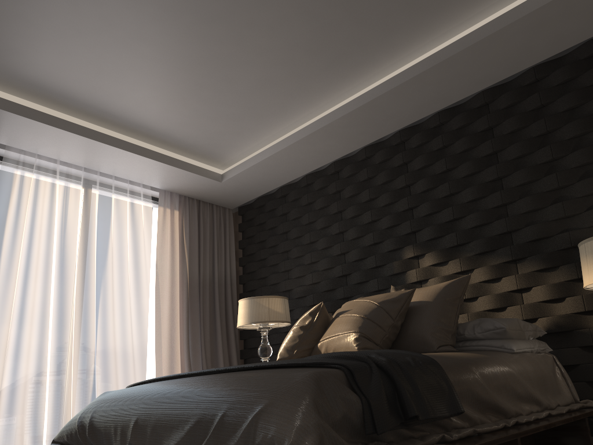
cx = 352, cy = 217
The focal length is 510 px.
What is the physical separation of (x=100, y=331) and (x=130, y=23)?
2657mm

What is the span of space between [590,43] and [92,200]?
164 inches

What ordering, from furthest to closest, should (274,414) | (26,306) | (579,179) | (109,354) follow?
1. (109,354)
2. (26,306)
3. (579,179)
4. (274,414)

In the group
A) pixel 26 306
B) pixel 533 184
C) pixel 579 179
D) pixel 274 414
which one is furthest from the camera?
pixel 26 306

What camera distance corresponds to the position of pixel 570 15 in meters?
3.06

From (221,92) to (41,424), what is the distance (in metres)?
2.81

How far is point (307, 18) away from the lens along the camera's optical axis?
3.17 m

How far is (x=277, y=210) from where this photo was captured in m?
5.38

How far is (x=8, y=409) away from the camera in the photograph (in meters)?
3.70

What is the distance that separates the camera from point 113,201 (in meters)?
4.79

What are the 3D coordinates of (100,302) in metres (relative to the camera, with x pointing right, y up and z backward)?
(-2.21, -0.74, -4.46)

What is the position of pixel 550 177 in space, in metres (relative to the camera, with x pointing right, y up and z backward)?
(1.30, 0.26, -3.34)

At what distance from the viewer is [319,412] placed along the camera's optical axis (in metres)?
1.60

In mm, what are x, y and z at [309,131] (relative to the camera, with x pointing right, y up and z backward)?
(-361, 720, -4284)

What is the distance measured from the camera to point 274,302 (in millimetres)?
4293

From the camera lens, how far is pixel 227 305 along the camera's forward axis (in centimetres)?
551

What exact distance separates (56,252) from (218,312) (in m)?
1.65

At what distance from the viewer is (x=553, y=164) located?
3.38 meters

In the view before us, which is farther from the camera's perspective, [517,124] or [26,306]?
[26,306]

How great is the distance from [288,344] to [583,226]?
197 centimetres

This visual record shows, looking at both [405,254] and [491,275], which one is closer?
[491,275]

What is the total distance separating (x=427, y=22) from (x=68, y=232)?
3353 millimetres

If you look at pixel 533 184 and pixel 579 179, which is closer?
pixel 579 179
